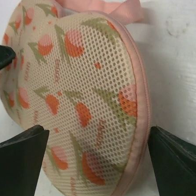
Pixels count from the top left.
Prompt: For this image, determine the depth of the pink zip edging seen at x=144, y=111.
Response: 0.127m.

Prompt: Checking alignment with the pink zip edging seen at x=144, y=111: does the arm go left or right?
Response: Right.

